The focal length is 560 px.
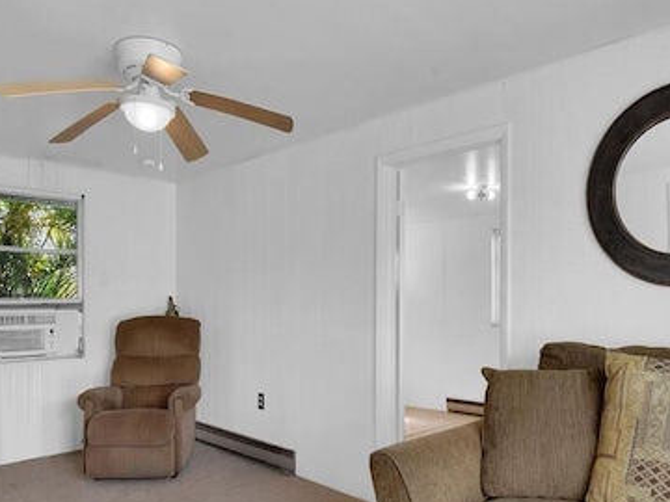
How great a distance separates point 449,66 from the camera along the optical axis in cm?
269

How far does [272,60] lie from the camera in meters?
2.61

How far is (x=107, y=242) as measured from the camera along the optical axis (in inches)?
185

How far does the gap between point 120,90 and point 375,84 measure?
1.24 m

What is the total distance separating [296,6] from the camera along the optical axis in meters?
2.16

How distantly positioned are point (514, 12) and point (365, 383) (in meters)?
2.09

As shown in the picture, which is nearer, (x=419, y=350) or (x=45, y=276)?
(x=45, y=276)

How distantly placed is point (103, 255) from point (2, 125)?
139 cm

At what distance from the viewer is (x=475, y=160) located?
4.06m

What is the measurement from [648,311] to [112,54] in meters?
2.48

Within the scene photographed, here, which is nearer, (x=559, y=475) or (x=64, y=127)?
(x=559, y=475)

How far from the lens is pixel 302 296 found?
3.81 metres

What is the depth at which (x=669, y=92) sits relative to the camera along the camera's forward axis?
226 centimetres

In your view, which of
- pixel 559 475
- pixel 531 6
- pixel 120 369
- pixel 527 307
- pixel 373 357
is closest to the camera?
pixel 559 475

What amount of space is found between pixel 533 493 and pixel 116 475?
2.77 m

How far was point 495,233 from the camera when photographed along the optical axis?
5.89 meters

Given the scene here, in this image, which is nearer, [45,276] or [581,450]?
[581,450]

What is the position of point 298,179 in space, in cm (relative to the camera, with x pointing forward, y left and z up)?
(393, 25, 48)

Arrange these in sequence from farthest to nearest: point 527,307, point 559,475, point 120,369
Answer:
point 120,369 → point 527,307 → point 559,475

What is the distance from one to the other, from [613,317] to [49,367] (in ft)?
13.1

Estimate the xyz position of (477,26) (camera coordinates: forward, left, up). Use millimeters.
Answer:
(2330, -571, 883)

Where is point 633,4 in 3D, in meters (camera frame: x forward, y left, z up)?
(2.15, -1.10, 0.90)

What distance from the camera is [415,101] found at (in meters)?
3.14
